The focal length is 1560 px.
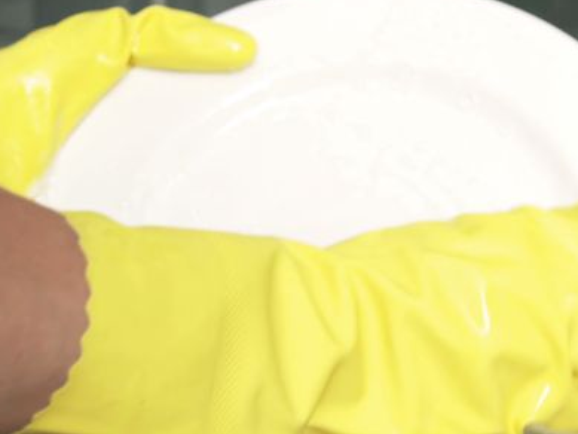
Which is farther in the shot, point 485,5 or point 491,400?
point 485,5

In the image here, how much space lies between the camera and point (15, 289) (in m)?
0.58

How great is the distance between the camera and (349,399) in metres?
0.68

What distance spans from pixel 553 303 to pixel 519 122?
20 cm

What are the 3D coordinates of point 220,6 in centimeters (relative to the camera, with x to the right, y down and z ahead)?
(-7, -22, 165)

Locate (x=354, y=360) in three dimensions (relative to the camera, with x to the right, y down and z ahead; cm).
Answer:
(3, 6, 68)

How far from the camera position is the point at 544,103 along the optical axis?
870mm

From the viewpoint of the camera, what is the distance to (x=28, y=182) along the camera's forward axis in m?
0.89

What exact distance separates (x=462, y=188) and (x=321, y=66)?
0.12 metres

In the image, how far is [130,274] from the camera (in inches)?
24.9

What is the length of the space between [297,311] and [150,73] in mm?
295

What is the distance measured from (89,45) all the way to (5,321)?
36 centimetres

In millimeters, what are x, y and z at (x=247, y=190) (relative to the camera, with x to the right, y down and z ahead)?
(-24, -15, 915)

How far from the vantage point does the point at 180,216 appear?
0.91m

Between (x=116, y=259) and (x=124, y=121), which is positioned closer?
(x=116, y=259)

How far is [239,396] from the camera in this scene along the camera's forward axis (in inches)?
25.8

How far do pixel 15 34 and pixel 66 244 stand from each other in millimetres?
1367

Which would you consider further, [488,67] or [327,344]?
[488,67]

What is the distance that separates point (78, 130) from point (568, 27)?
548 mm

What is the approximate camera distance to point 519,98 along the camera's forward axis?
878 millimetres

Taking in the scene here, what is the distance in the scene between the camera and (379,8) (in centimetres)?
92
